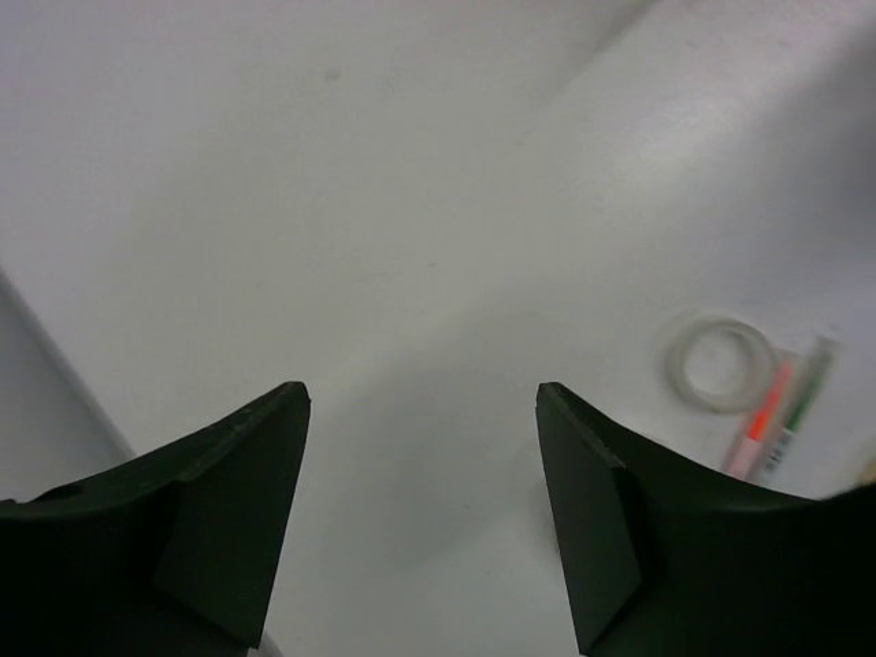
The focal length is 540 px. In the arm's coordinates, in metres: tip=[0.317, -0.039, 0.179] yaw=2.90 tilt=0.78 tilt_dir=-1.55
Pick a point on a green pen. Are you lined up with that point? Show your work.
Green pen: pixel (810, 386)
Going straight down, the gripper lands at: (506, 324)
Gap right in the picture ~ 0.164 m
Gap up in the picture ~ -0.030 m
Picture right, in the arm's axes = (cos(yaw), sin(yaw)) = (cos(2.90), sin(2.90)) = (-0.971, 0.239)
Picture up, in the arm's axes = (-sin(yaw), cos(yaw)) = (-0.239, -0.971)
Move = gap right * picture right + gap up * picture up = 0.164 * (-0.971, 0.239) + (-0.030) * (-0.239, -0.971) = (-0.152, 0.068) m
Goal = tip + move = (0.317, -0.039) + (-0.152, 0.068) = (0.165, 0.029) m
Length of the move = sqrt((-0.152)**2 + 0.068**2) = 0.167 m
Lined up (within 0.02 m)? 0.167 >= 0.02, so no
